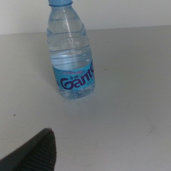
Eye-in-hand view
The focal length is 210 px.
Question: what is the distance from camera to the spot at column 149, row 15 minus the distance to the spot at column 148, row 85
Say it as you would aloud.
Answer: Twenty-two centimetres.

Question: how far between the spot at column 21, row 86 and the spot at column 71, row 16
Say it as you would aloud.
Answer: Eighteen centimetres.

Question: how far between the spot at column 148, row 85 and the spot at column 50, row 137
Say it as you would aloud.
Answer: Thirty centimetres.

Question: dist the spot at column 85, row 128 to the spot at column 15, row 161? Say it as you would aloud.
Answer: Twenty-three centimetres.

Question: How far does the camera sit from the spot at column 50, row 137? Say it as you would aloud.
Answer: Eleven centimetres.

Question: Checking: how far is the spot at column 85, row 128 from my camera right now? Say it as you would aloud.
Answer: Thirty-one centimetres.

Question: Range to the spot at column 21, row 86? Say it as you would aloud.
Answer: Forty-two centimetres.

